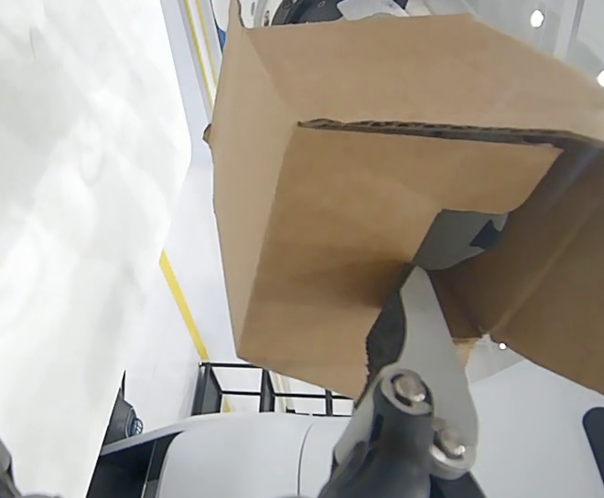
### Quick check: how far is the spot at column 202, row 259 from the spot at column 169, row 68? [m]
It's about 2.186 m.

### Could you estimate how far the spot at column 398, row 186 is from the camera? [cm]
It's roughly 10.8 cm from the lens.

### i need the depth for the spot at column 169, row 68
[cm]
60.4 cm from the camera.

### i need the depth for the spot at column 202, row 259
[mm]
The depth is 2723 mm.

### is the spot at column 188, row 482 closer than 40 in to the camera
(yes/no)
Yes.

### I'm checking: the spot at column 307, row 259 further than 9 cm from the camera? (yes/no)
Yes.

